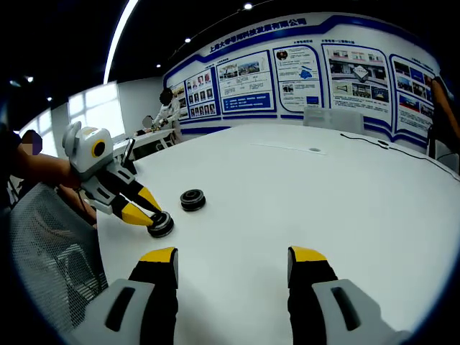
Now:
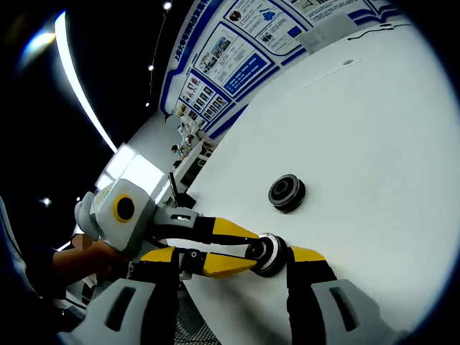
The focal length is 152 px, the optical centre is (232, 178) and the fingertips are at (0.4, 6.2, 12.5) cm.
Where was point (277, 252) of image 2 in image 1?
[166, 224]
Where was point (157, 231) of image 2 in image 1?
[104, 175]
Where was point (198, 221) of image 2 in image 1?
[132, 182]
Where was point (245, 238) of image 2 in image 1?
[153, 206]
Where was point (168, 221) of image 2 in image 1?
[115, 172]
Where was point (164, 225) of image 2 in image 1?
[111, 173]
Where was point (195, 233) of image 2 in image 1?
[127, 189]
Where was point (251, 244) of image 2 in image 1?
[155, 213]
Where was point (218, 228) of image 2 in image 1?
[142, 193]
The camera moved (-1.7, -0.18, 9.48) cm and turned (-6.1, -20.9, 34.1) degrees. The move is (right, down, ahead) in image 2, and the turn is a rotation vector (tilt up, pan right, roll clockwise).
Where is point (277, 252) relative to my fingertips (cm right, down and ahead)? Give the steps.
Match in image 1: (166, 224)
Lens distortion: large, but it has little effect on this depth
Without the rotation = (166, 224) rotated by (6.1, 20.9, -34.1) degrees = (252, 217)
Disparity in y = 217 - 252 = -35 px
Pixels from centre = 217 - 178 = 39 px
Depth = (focal length × move down - pixels from centre × move ahead) / disparity = (152 × (-0.18) - 39 × 9.48) / (-35) = (-27.36 - 369.72) / (-35) = -397.08 / (-35) = 11.3 cm
Right of the camera ≈ 3.8 cm
Down from the camera ≈ 6.3 cm
From the fingertips = (right, down, depth) - fingertips = (3.8, 6.3, 11.3) - (0.4, 6.2, 12.5) = (3.4, 0.1, -1.2) cm
Is that point where the fingertips would close? maybe
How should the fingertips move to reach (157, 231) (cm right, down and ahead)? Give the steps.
Match in image 1: (104, 175)
Lens distortion: too large to triangulate
Depth by eye ≈ 15.5 cm
Right of the camera ≈ -8.8 cm
Down from the camera ≈ 6.3 cm
From the fingertips = (right, down, depth) - fingertips = (-8.8, 6.3, 15.5) - (0.4, 6.2, 12.5) = (-9.2, 0.1, 3.0) cm
Is that point where the fingertips would close? no
